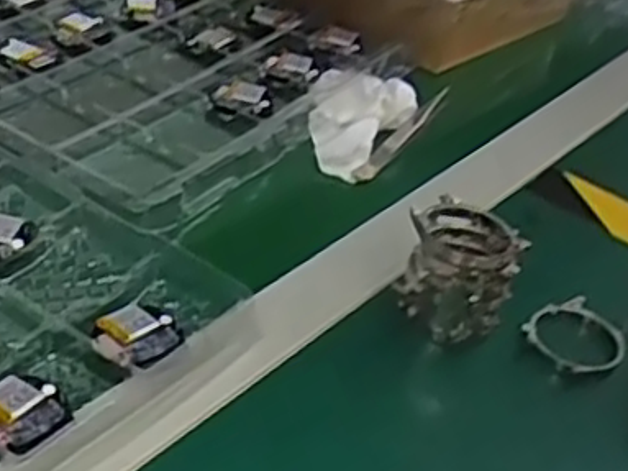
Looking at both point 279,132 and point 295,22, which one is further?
point 295,22

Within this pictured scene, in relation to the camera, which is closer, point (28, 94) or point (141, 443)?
point (141, 443)

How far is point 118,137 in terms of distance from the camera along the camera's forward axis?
62.3 centimetres

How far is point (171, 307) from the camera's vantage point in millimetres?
501

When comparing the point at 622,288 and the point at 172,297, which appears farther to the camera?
the point at 622,288

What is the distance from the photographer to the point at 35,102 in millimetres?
648

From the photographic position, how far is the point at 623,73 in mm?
771

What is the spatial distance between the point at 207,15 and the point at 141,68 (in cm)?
9.4

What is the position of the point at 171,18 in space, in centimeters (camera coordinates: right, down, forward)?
(-10.4, -15.8, 75.5)

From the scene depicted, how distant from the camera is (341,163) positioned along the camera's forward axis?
0.642 m

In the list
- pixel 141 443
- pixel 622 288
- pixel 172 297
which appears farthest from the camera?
pixel 622 288

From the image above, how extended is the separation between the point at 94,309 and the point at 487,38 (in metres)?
0.418

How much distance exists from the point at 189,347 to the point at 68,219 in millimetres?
110

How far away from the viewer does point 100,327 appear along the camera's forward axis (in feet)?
1.538

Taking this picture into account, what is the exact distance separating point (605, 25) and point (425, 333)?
0.496 m

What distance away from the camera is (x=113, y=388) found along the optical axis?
440mm

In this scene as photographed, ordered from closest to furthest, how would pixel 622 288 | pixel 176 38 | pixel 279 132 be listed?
pixel 622 288 → pixel 279 132 → pixel 176 38

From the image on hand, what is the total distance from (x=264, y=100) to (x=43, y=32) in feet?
0.558

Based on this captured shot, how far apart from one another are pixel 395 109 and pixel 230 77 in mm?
115

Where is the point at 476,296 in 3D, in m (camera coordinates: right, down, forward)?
(0.076, 0.029, 0.503)

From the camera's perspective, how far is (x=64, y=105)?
0.648 metres

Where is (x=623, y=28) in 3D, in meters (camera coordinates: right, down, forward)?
(0.257, -0.172, 0.910)

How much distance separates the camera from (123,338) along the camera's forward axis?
1.526 ft
